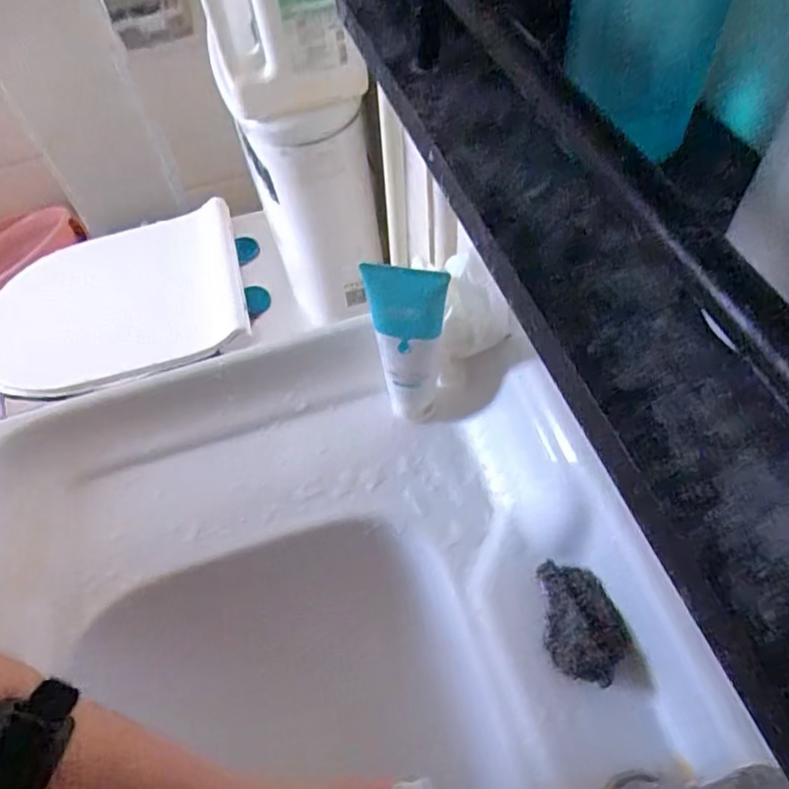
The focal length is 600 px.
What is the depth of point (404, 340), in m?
0.434
